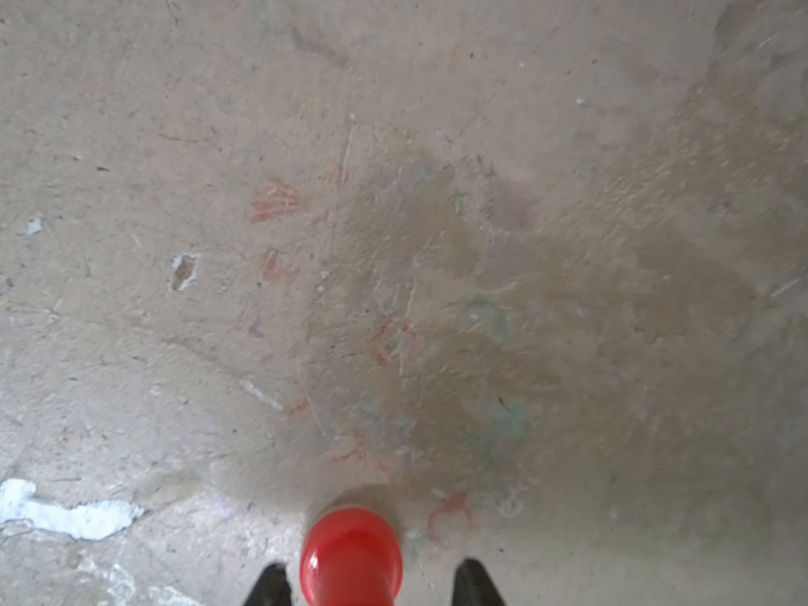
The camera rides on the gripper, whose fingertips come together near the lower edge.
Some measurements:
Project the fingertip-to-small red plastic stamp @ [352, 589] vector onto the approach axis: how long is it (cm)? 1.3 centimetres more.
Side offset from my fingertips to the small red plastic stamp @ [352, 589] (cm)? 0.4 centimetres to the left, more or less.
